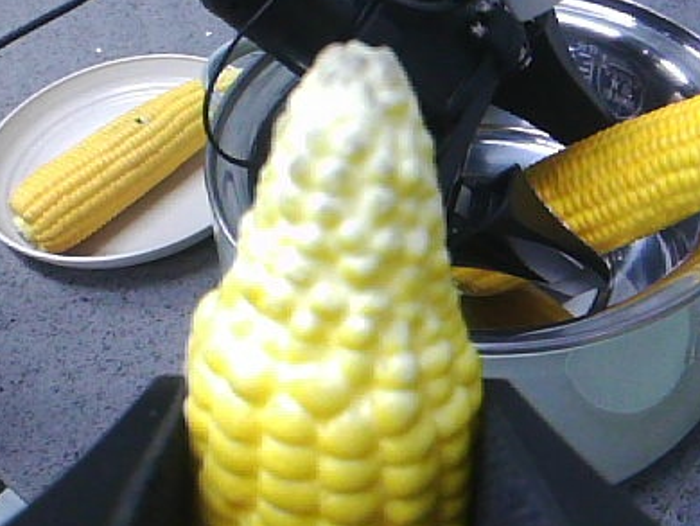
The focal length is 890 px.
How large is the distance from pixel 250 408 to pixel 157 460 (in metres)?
0.012

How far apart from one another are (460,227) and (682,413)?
0.435 ft

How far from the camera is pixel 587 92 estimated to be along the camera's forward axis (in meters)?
0.383

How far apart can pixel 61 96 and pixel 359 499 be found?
56.9cm

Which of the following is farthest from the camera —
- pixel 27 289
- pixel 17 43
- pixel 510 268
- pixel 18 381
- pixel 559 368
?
pixel 17 43

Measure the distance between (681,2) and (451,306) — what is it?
0.629 metres

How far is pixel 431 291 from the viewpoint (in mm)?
101

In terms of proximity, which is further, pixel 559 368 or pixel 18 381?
pixel 18 381

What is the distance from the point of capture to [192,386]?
106 mm

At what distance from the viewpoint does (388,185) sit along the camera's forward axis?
94 millimetres

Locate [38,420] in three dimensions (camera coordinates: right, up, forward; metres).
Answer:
(-0.160, -0.081, 0.460)

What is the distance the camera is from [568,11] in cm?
43.9

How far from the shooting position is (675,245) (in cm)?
41.2

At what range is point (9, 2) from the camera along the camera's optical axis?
0.740 metres

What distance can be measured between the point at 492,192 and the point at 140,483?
0.248 metres

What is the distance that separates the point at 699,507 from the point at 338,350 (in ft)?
1.155

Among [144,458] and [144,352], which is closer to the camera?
[144,458]

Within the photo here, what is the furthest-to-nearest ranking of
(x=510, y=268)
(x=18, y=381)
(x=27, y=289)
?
(x=27, y=289), (x=18, y=381), (x=510, y=268)

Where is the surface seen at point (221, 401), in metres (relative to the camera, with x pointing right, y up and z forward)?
(-0.015, -0.016, 0.101)

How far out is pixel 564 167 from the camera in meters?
0.353

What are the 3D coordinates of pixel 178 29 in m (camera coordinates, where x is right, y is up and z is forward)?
(-0.135, 0.184, 0.688)

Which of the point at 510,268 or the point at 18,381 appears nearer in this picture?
the point at 510,268

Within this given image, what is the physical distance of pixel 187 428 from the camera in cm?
10.4
